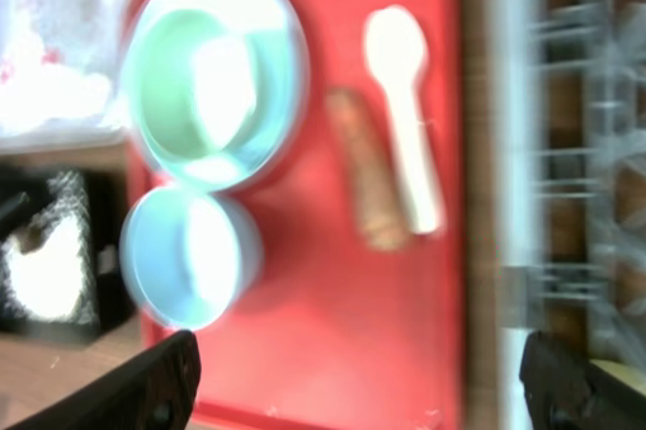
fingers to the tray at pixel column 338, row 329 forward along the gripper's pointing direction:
19 centimeters.
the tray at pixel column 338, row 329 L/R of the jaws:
Left.
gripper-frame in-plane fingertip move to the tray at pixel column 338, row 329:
2 centimeters to the left, then 16 centimeters down.
